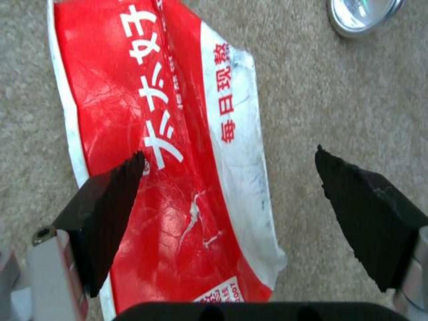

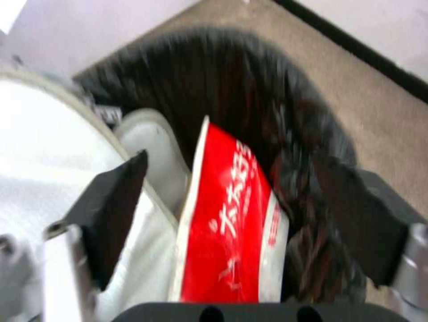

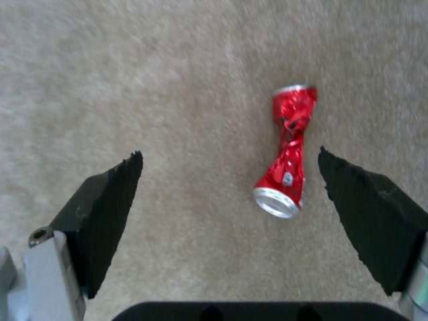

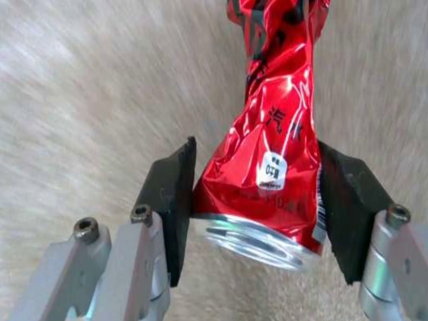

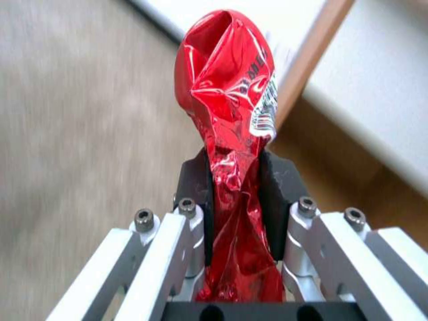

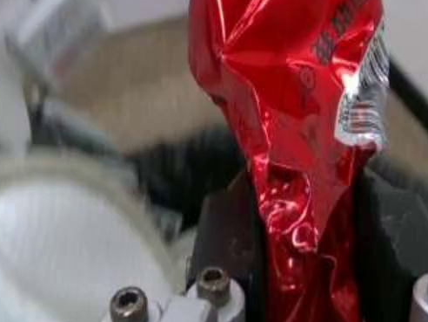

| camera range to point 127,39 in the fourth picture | 21.9 cm |
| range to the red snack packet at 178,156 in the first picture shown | 13.3 cm |
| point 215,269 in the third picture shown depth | 28.0 cm |
